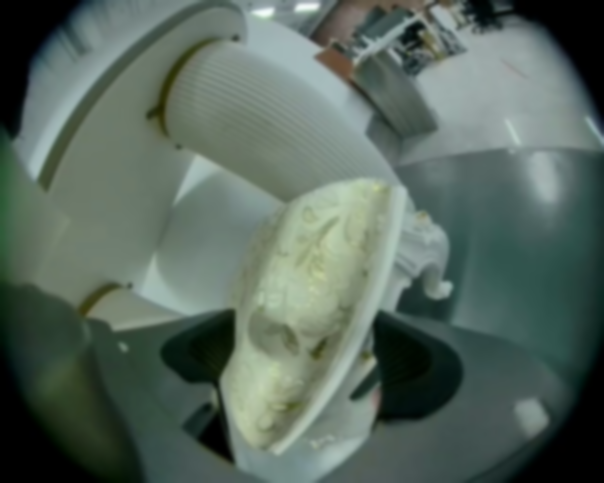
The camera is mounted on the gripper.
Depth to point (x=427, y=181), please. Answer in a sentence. The depth of point (x=427, y=181) is 0.41 m.
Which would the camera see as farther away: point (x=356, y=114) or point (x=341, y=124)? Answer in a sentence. From the camera's viewpoint, the farther of point (x=356, y=114) and point (x=341, y=124) is point (x=356, y=114).
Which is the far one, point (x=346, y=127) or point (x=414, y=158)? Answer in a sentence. Between point (x=346, y=127) and point (x=414, y=158), the one lying at greater depth is point (x=414, y=158).
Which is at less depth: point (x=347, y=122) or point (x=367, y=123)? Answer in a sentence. Between point (x=347, y=122) and point (x=367, y=123), the lens is nearest to point (x=347, y=122).
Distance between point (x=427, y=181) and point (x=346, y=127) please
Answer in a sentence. The real-world distance between point (x=427, y=181) and point (x=346, y=127) is approximately 0.42 m.
